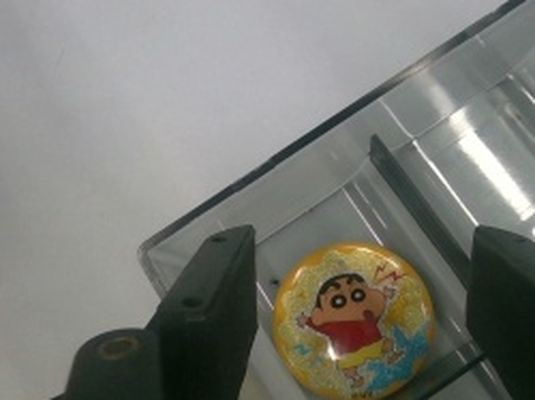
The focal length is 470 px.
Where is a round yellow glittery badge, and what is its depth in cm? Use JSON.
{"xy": [354, 311], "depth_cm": 12.5}
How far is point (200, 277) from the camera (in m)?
0.071
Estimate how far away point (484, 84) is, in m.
0.137
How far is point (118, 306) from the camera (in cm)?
14.5
